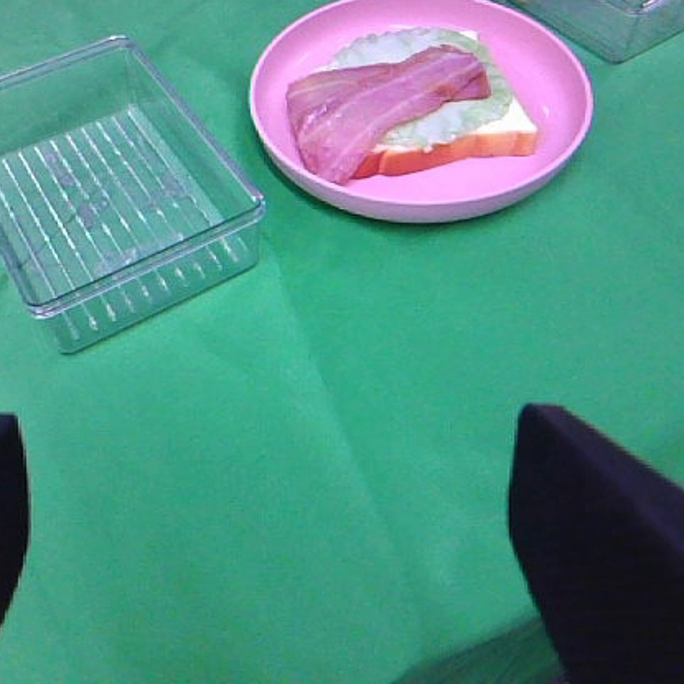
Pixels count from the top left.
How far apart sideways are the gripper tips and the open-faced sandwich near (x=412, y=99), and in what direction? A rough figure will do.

10cm to the right.

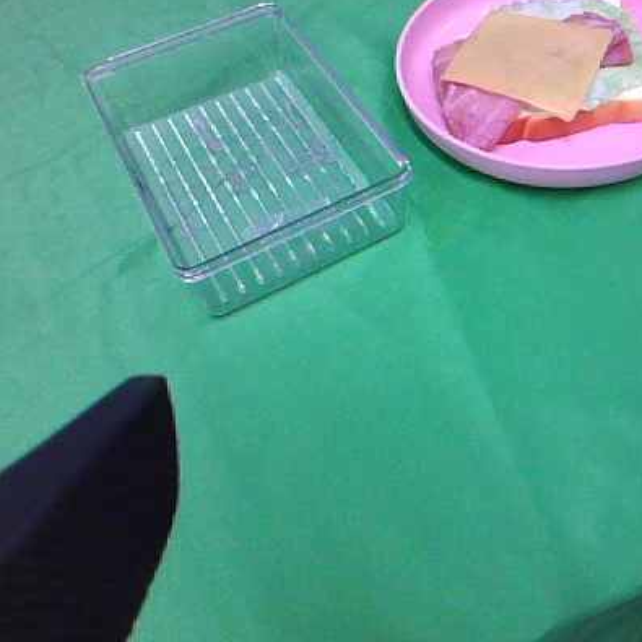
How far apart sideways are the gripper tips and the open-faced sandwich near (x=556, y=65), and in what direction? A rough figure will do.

10cm to the right.

